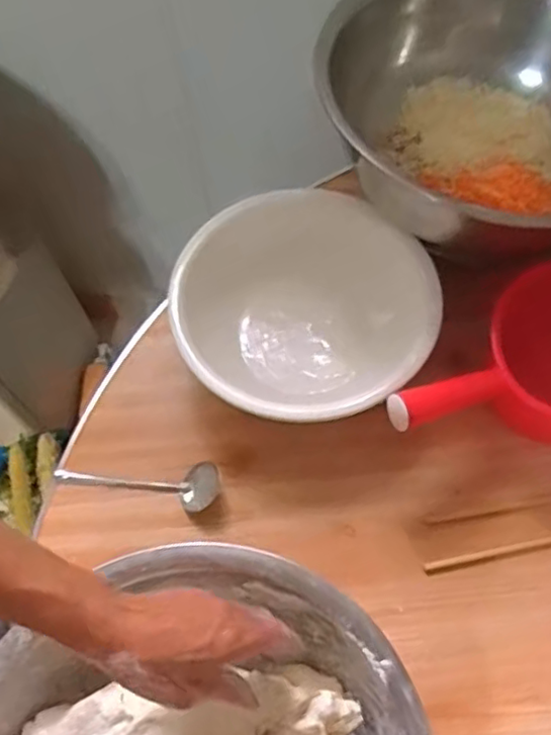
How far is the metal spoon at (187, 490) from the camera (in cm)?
66.0
